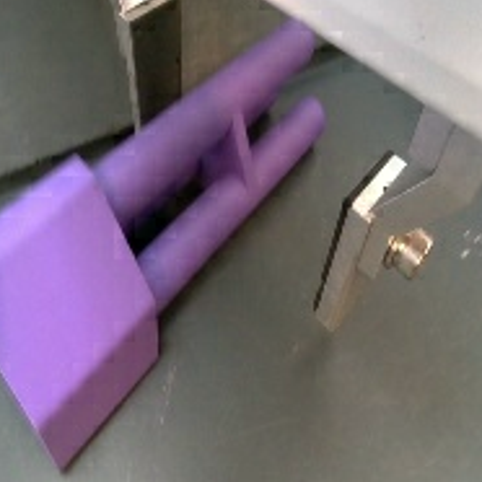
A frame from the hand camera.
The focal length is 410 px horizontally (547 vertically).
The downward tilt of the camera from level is 48 deg.
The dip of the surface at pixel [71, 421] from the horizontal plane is 89 deg.
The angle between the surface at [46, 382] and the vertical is 42 deg.
